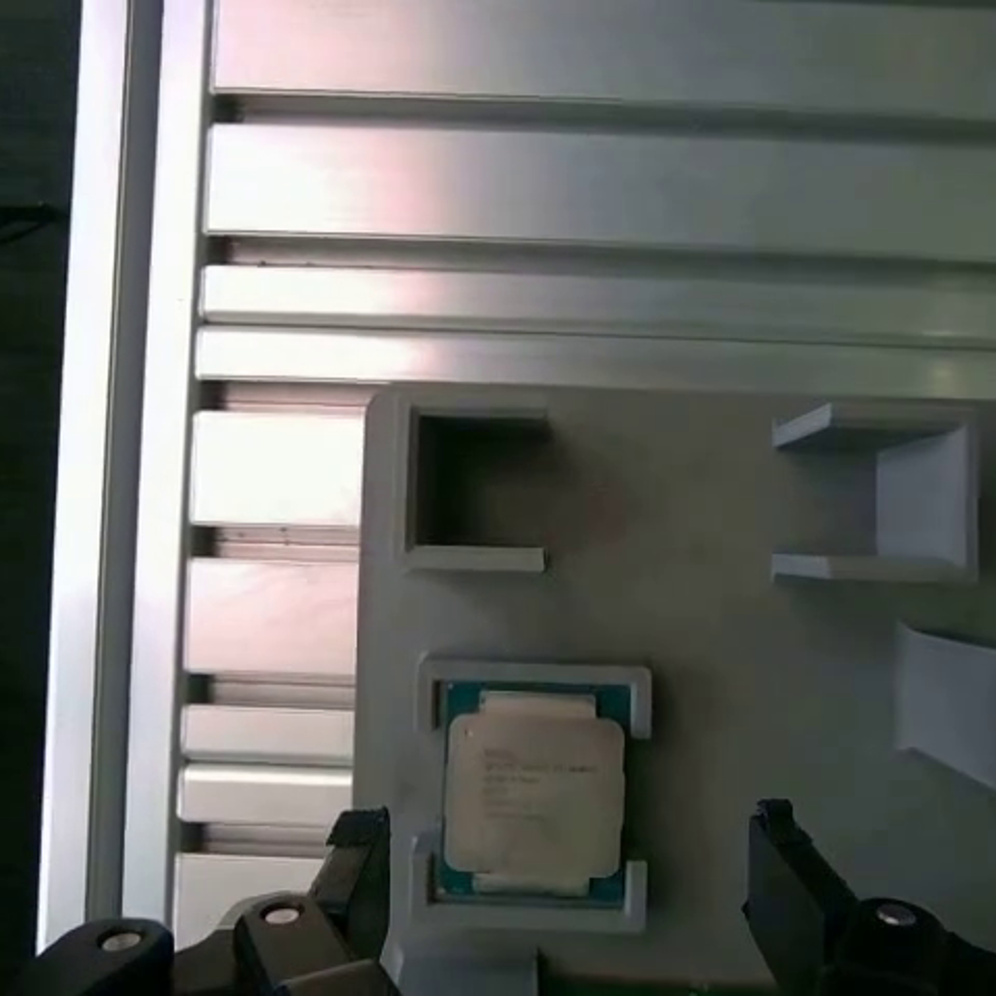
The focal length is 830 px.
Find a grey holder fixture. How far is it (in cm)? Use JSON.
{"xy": [922, 447], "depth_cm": 19.3}
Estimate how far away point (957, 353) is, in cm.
22.4
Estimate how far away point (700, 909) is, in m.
0.212
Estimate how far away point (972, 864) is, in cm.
21.3
